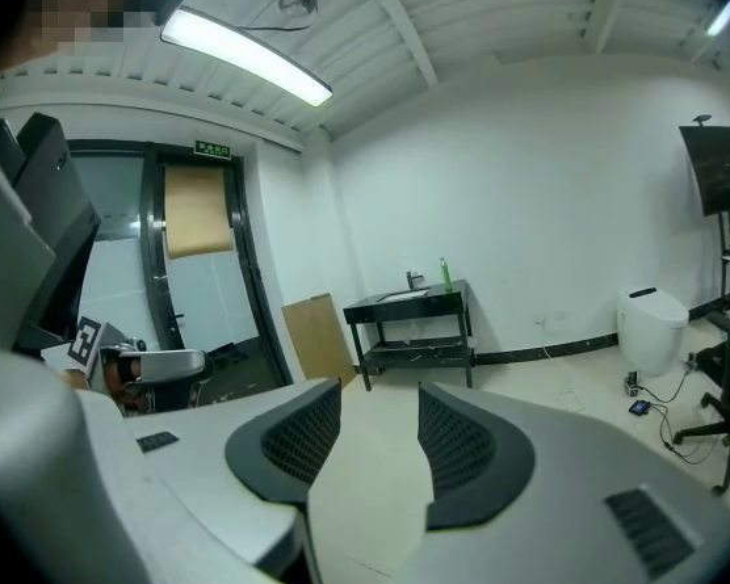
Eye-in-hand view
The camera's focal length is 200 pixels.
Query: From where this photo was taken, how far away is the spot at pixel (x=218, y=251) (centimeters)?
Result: 154.0cm
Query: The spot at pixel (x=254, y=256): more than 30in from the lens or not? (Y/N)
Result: Y
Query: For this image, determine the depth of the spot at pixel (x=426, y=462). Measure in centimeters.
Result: 89.7cm
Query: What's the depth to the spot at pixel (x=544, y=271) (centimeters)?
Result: 120.8cm
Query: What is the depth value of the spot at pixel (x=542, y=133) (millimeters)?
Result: 941mm
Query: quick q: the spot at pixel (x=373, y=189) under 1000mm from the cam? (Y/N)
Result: N
